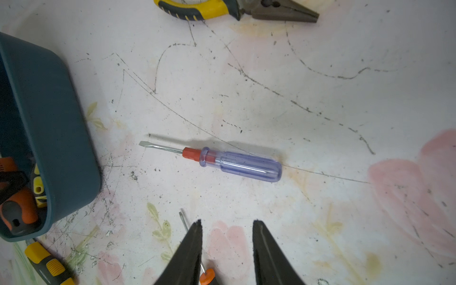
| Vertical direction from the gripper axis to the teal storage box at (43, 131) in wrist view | up |
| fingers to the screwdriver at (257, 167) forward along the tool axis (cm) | 6.1 |
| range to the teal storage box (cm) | 18.3 |
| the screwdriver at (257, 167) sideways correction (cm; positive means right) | +2.8 |
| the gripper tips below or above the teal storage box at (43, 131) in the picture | below |
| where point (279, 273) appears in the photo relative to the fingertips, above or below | below |
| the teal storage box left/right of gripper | left |
